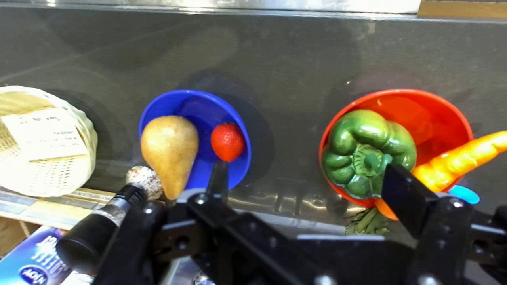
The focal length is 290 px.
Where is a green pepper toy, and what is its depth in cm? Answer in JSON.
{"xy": [370, 143], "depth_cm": 25.4}
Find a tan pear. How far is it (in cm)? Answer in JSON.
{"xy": [169, 137], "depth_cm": 32.1}
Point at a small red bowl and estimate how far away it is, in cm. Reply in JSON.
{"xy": [432, 119], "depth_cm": 30.4}
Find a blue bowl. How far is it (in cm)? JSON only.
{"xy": [196, 105], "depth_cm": 35.9}
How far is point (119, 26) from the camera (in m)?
0.334
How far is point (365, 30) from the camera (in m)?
0.282
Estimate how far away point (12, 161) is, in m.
0.457
